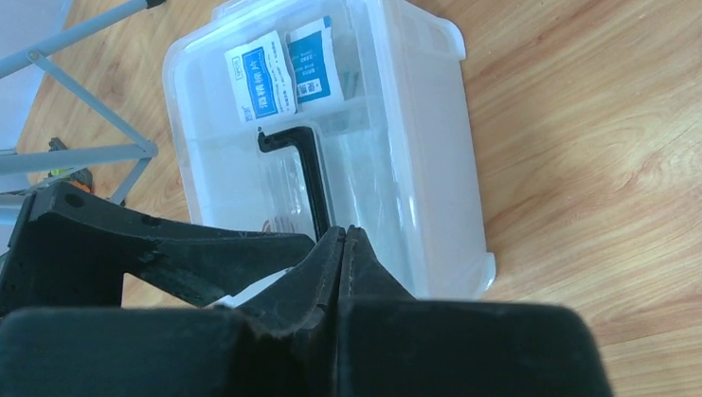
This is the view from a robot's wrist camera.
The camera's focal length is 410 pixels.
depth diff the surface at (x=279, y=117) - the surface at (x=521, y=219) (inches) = -1.5
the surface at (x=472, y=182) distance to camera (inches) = 11.3
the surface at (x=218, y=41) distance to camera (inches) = 9.8
